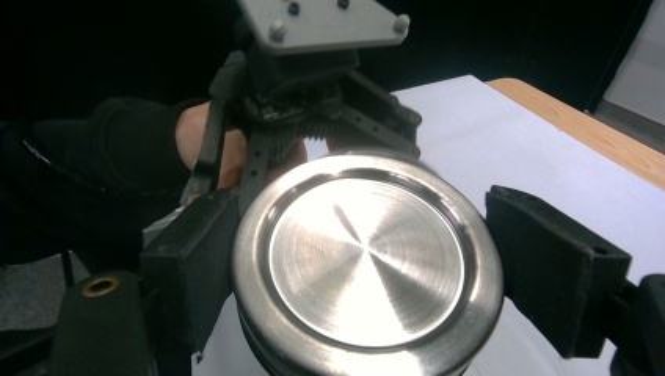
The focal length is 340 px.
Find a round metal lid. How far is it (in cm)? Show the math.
Position in the image: (367, 268)
Endpoints: (234, 263), (497, 263)
Apparent size = 497 - 234 = 263 px
Actual size: about 6.2 cm
Distance = focal length * actual size / apparent size = 340 * 6.2 / 263 = 8.0 cm
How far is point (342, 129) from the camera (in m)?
0.172
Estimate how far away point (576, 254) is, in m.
0.066
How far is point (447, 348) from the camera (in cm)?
6.9
